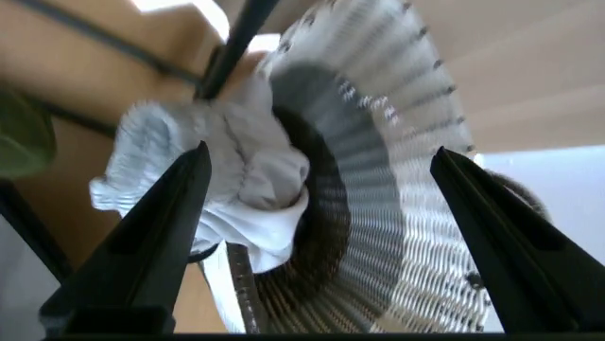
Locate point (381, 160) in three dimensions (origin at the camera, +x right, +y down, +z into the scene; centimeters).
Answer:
(14.4, -1.7, 54.4)

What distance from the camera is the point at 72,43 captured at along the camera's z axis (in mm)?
544

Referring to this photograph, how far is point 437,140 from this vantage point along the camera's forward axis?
0.435 m

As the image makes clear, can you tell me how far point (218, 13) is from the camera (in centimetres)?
66.0

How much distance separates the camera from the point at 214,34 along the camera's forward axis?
66.1 cm

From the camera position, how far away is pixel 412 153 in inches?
18.97

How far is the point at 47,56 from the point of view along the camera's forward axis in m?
0.531

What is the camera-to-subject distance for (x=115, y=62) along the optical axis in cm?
58.1

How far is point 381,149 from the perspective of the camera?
53.4 centimetres

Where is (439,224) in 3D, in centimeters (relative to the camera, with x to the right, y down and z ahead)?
(20.6, 8.1, 45.2)

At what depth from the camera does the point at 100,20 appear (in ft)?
1.839

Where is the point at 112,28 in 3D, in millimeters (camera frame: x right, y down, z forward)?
(-353, -266, 571)
